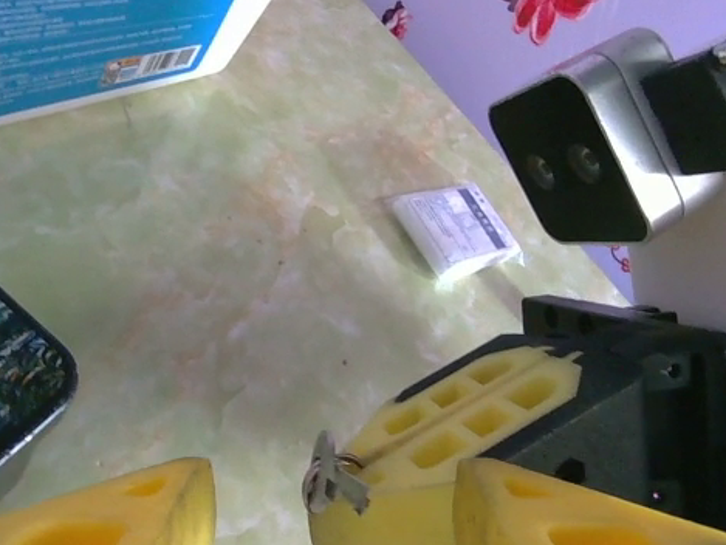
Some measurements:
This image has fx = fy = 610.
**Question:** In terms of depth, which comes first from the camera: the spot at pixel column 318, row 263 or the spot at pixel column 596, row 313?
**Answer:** The spot at pixel column 596, row 313, I think.

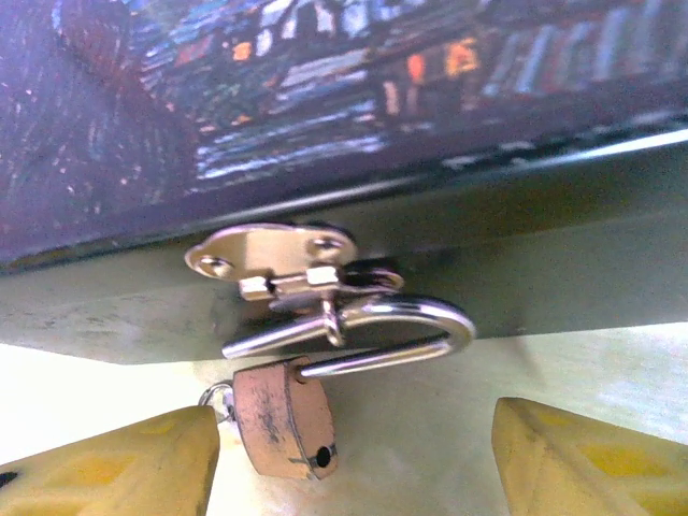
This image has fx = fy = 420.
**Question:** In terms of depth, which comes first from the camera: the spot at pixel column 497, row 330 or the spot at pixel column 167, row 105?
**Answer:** The spot at pixel column 167, row 105, I think.

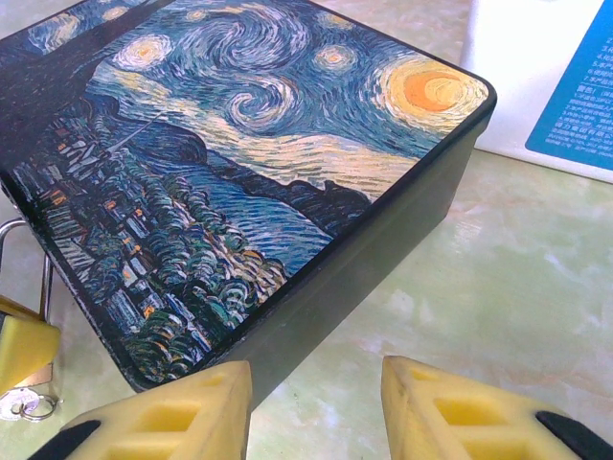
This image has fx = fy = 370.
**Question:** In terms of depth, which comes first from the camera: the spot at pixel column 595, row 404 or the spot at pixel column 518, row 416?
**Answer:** The spot at pixel column 518, row 416, I think.

